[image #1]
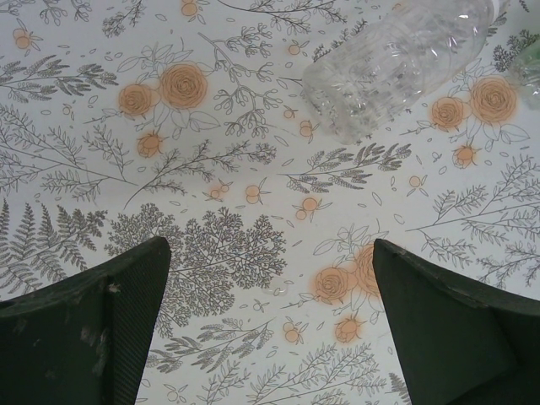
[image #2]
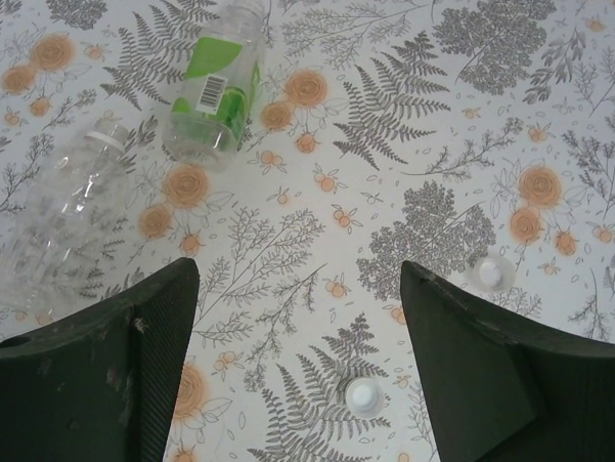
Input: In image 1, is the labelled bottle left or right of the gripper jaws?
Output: Right
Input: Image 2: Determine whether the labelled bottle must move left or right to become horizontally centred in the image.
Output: Right
